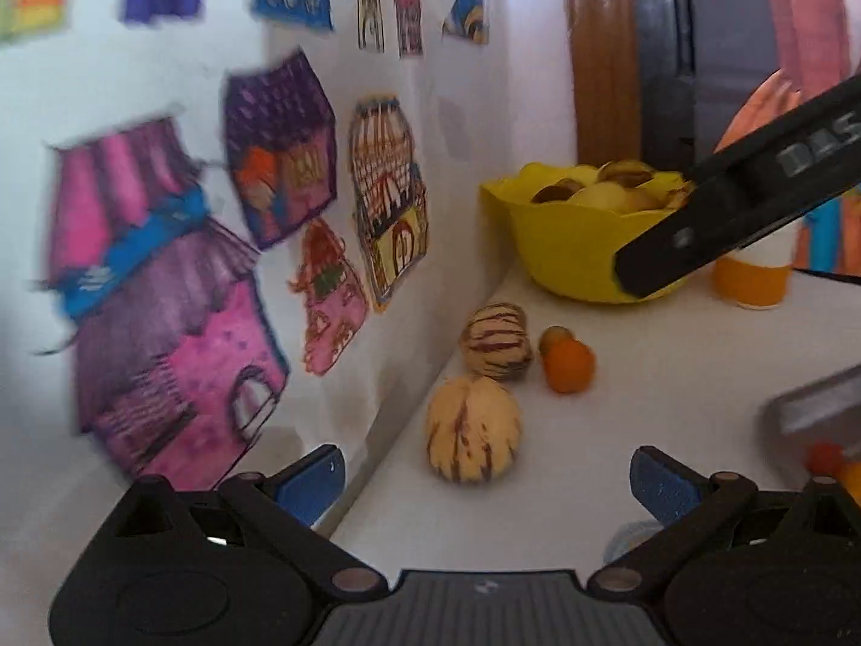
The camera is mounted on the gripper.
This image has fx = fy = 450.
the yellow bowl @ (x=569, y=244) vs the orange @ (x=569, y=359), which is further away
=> The yellow bowl is deeper.
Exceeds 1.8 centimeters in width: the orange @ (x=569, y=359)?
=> yes
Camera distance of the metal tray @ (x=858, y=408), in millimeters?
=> It's 226 millimeters away.
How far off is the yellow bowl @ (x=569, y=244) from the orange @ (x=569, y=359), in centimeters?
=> About 10.4 centimeters, straight-line.
